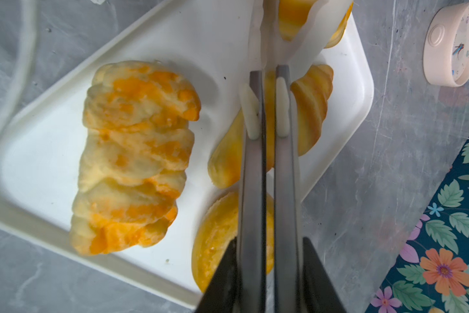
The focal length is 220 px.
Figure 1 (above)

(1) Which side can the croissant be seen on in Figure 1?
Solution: left
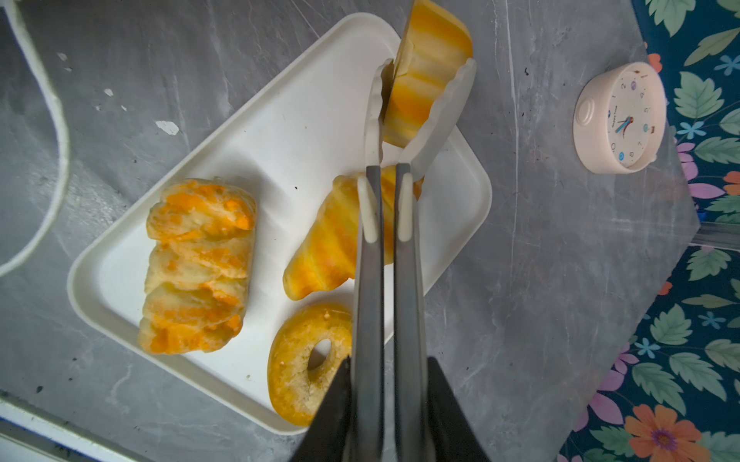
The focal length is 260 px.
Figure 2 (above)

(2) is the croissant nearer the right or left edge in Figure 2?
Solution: left
